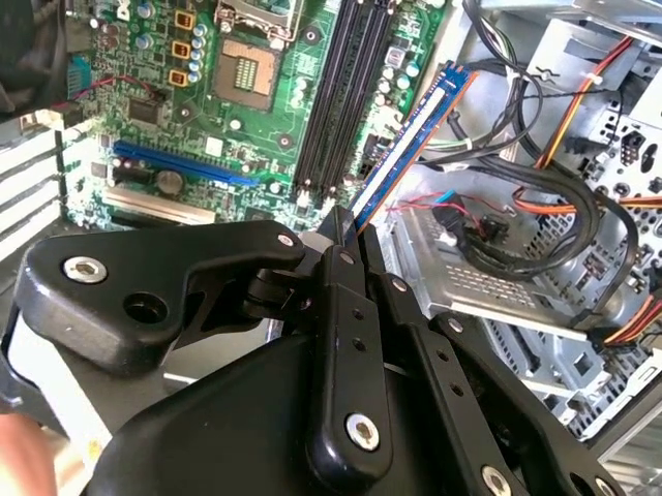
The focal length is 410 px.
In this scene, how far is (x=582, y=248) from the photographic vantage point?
237mm

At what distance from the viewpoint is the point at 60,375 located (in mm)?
64

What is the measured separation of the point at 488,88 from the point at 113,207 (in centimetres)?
31.1

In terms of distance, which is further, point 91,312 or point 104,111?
point 104,111

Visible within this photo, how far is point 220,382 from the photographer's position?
0.220 ft

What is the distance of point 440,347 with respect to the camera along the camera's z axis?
0.095 meters

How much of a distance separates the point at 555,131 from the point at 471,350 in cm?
21.1

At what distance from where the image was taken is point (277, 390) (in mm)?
71

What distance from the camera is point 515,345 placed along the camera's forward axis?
318 mm

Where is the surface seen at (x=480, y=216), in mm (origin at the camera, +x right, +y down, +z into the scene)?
(124, -25, 336)

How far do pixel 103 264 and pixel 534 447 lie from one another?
0.299 feet

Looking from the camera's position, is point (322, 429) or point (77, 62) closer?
point (322, 429)

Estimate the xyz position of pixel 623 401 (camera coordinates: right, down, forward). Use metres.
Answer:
(0.172, 0.091, 0.238)

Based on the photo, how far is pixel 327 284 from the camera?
0.330ft

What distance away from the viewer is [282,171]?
32.2 cm

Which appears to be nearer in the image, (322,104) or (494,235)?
(322,104)
